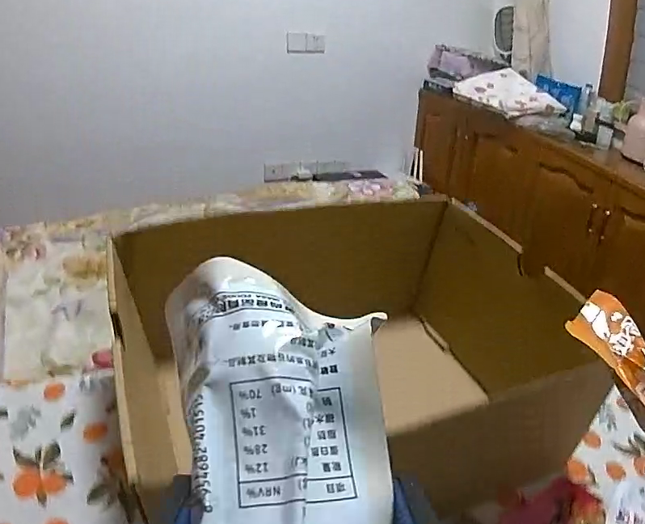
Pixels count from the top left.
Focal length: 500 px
Query: Estimate how far from the lens the orange-patterned bedsheet @ (x=12, y=471) is. Roughly is fine.
Result: about 29 centimetres
Query: Let me know the depth of the open brown cardboard box @ (x=465, y=276). Roughly is fine.
Result: about 44 centimetres
Query: Say the depth of pixel (x=433, y=171). Roughly is fine.
Result: about 234 centimetres
Query: Camera-to-pixel (x=508, y=40) range? Roughly is fine.
Result: about 213 centimetres
Query: Please give distance of the open brown cardboard box @ (x=465, y=276) from the orange-patterned bedsheet @ (x=12, y=471). Roughly is fine.
Result: about 41 centimetres
Query: How much distance separates the camera from pixel (x=415, y=142)? Roughly is fine.
Result: about 242 centimetres
